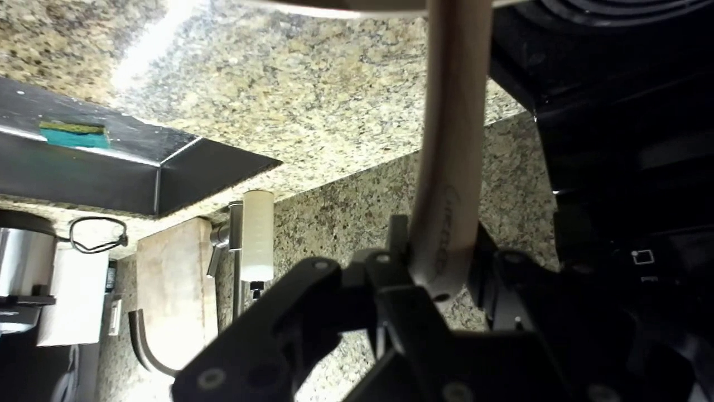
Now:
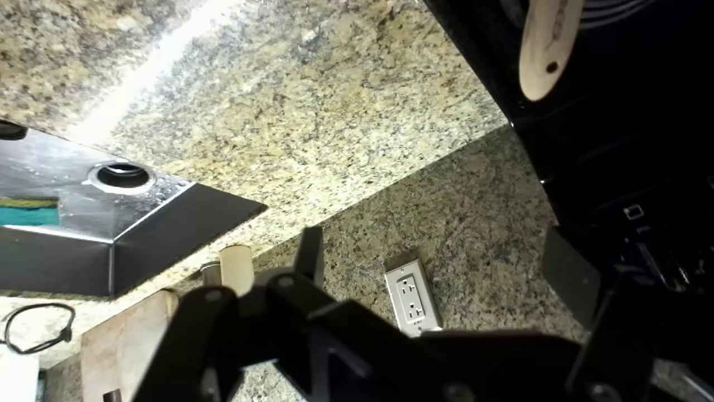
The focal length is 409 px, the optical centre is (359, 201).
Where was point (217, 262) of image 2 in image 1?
[242, 202]
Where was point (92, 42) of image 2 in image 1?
[61, 14]
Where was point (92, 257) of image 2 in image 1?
[141, 178]
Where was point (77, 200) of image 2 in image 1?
[121, 128]
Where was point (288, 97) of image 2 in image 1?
[280, 69]
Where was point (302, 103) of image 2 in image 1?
[296, 75]
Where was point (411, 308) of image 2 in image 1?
hidden
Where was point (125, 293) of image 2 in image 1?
[166, 216]
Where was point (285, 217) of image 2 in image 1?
[302, 172]
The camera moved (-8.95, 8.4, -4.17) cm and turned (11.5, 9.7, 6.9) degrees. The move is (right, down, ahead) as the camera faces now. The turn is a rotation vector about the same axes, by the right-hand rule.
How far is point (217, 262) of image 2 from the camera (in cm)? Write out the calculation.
Same point in image 1: (242, 202)
Lens distortion: small
Corrected for the turn = (242, 202) rotated by (-11.5, -9.7, -6.9) degrees = (165, 308)
Disparity in x = 165 - 217 = -52 px
Pixels from centre = 165 - 359 = -194 px
Depth = (focal length × move right - pixels from centre × move ahead) / disparity = (409 × (-8.95) - (-194) × (-4.17)) / (-52) = (-3660.55 - 808.98) / (-52) = -4469.53 / (-52) = 86.0 cm
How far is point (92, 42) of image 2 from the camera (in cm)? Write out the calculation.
Same point in image 1: (61, 14)
Lens distortion: small
Corrected for the turn = (61, 14) rotated by (-11.5, -9.7, -6.9) degrees = (-54, 129)
Disparity in x = -54 - 92 = -146 px
Pixels from centre = -54 - 359 = -413 px
Depth = (focal length × move right - pixels from centre × move ahead) / disparity = (409 × (-8.95) - (-413) × (-4.17)) / (-146) = (-3660.55 - 1722.21) / (-146) = -5382.76 / (-146) = 36.9 cm
